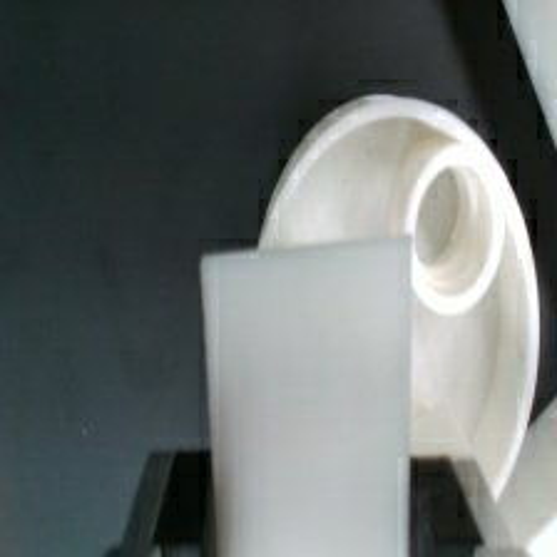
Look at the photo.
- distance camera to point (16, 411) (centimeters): 18
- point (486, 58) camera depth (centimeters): 15
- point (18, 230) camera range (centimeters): 17
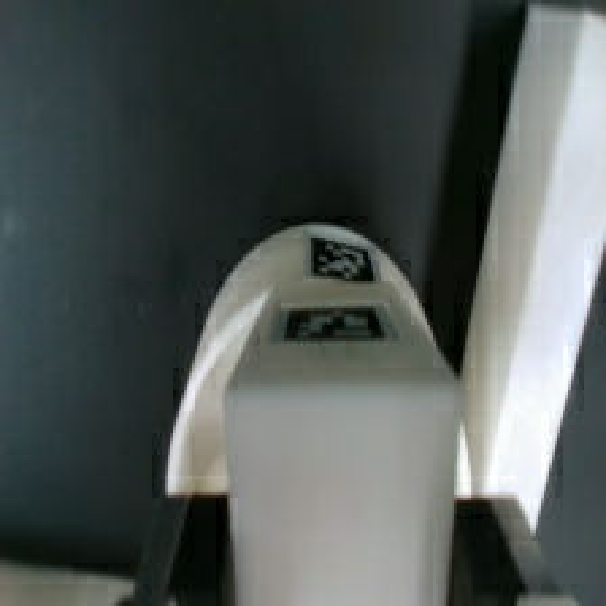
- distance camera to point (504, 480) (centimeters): 14
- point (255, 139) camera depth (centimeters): 14
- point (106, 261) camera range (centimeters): 15
